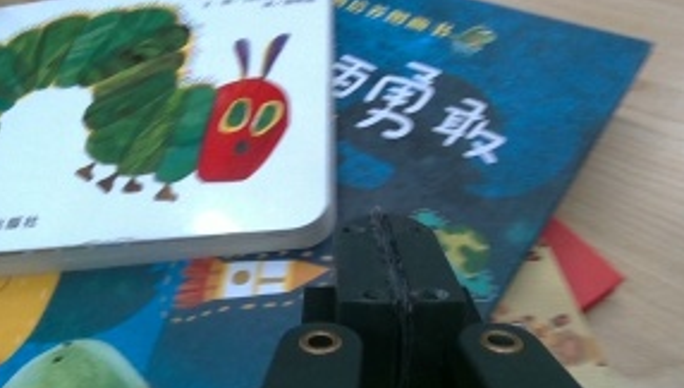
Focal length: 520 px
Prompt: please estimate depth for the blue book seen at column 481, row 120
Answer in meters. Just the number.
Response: 0.163

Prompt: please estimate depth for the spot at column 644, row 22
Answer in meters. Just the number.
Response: 0.221

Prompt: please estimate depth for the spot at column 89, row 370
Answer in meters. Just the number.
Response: 0.133

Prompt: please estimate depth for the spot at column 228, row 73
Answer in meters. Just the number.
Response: 0.178

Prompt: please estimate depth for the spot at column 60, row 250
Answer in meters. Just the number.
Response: 0.144

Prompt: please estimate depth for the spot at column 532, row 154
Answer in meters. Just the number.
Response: 0.152

